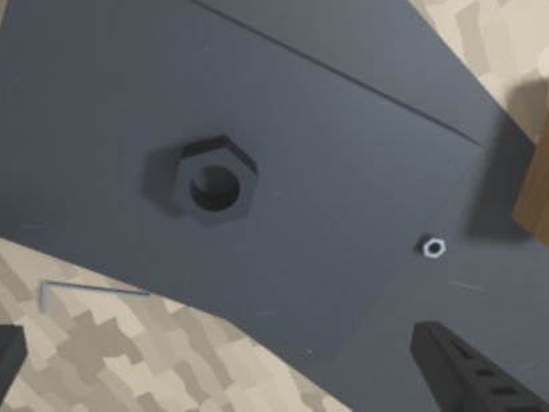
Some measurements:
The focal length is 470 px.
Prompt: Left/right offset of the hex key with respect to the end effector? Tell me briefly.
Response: Estimate: 9.1 centimetres left.

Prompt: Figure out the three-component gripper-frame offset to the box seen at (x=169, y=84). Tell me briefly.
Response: Should be 2.5 centimetres left, 3.6 centimetres up and 13.9 centimetres forward.

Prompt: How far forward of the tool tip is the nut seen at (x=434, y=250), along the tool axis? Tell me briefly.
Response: 17.1 centimetres or so.

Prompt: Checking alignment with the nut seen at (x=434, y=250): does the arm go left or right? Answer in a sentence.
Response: I'm going with right.

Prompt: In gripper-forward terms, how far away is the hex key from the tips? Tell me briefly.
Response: Around 17.2 centimetres to go.

